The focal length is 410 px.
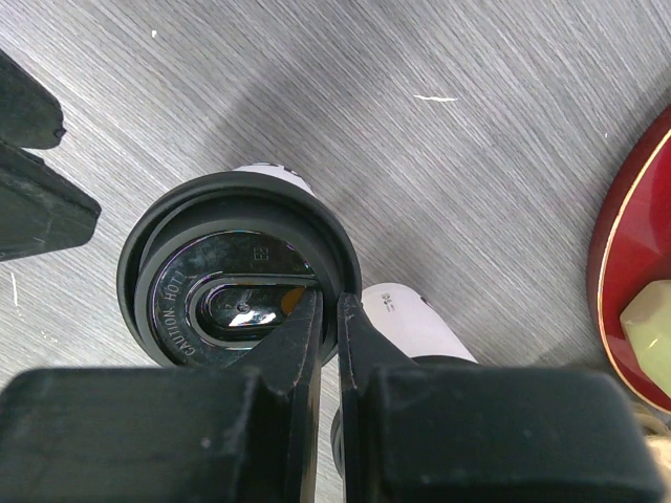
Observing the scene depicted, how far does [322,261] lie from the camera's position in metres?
0.136

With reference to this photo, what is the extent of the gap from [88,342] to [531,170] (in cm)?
31.9

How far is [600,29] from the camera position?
232 mm

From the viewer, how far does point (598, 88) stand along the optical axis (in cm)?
24.4

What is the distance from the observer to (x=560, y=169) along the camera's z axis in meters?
0.261

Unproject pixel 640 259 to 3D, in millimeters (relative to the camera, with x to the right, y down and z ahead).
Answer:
(211, 6, 283)

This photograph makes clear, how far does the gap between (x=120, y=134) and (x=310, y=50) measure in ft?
0.391

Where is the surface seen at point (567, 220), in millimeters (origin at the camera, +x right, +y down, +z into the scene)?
(155, -20, 274)

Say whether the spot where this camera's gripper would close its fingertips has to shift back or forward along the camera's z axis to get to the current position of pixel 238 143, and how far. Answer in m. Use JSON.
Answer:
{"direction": "forward", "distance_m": 0.092}

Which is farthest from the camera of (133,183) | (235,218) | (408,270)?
(408,270)

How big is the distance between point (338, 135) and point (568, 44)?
142mm

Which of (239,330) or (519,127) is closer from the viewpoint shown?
(239,330)

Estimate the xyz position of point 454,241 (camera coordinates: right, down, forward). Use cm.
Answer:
(7.8, -0.6, 27.4)

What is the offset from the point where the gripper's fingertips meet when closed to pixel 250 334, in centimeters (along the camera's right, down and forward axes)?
(-2.8, 1.2, -0.3)

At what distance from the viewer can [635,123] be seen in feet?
0.830

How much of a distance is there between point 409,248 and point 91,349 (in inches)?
9.14

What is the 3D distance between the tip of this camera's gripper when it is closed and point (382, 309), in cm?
9.7

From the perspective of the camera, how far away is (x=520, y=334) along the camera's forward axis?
0.306m

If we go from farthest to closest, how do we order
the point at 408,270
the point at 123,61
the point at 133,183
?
the point at 408,270, the point at 133,183, the point at 123,61

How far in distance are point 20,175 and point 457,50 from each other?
22.2 centimetres

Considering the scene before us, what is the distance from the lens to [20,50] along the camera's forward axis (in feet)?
0.708

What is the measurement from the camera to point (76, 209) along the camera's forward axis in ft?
0.324

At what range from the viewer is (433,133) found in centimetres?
24.7

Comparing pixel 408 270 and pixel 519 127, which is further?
pixel 408 270

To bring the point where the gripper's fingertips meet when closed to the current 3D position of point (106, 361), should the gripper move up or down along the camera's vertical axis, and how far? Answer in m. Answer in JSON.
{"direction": "down", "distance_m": 0.061}

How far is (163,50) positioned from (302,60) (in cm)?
7.5

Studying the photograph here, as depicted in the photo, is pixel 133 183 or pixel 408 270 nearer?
pixel 133 183
